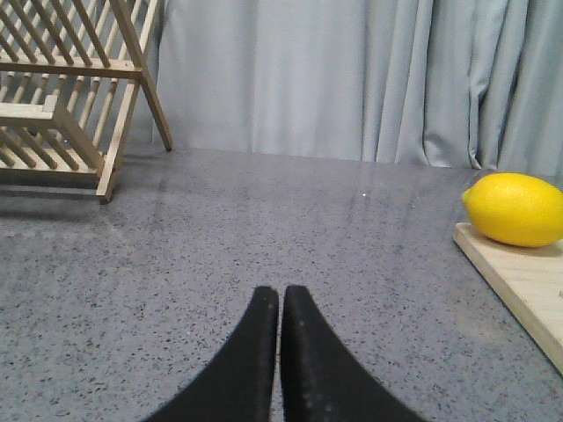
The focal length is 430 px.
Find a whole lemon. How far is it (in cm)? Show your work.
Pixel: (515, 208)
Edges: (512, 173), (512, 243)
Size in pixels = 243 - 173 = 70 px
Physical size ~ 6.1 cm
Depth = focal length * physical size / size in pixels = 430 * 6.1 / 70 = 37.5 cm
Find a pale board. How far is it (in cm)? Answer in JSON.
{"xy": [524, 276], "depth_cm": 33.4}
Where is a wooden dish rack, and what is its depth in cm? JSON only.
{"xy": [73, 54], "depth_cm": 55.3}
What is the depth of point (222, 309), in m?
0.296
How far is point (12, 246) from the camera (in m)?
0.367
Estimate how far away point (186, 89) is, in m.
0.740
